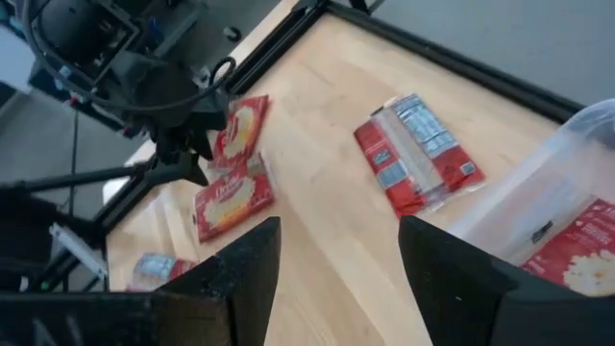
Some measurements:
Question: Which of the spot at pixel (186, 266) and the spot at pixel (74, 223) is the camera farther from?
Answer: The spot at pixel (74, 223) is further.

Question: Which of the spot at pixel (251, 105) and the spot at pixel (181, 28) is the camera farther from?
Answer: The spot at pixel (181, 28) is further.

Question: Which of the spot at pixel (598, 170) and the spot at pixel (76, 122) is the camera farther from?
Answer: The spot at pixel (76, 122) is further.

Question: The spot at pixel (386, 185): less than 10 inches from camera? (yes/no)
Answer: No.

Question: In the actual world, the spot at pixel (181, 28) is how far from the spot at pixel (386, 185)?
Answer: Somewhere around 110.0 inches.

Question: What's the distance between the spot at pixel (74, 223) and the spot at pixel (186, 266)?
Answer: It comes to 13.6 inches.

Question: How far off is the spot at pixel (76, 122) from the spot at pixel (251, 105)?
Answer: I'd say 163.6 inches.

